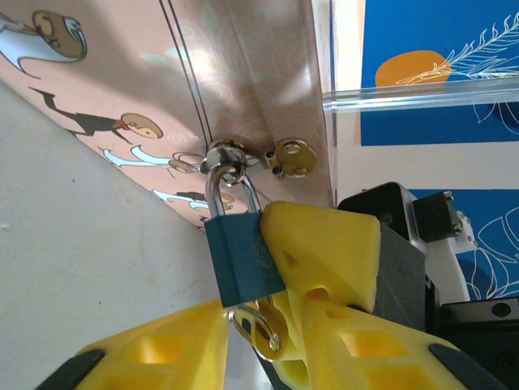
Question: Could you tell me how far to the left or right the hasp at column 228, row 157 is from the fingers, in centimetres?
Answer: 1.1 centimetres left

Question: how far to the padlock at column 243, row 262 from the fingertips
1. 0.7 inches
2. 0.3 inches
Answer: 1. 0.7 inches

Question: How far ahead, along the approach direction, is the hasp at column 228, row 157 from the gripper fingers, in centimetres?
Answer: 2.5 centimetres

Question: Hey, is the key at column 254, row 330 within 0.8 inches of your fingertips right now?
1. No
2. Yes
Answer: 2. Yes

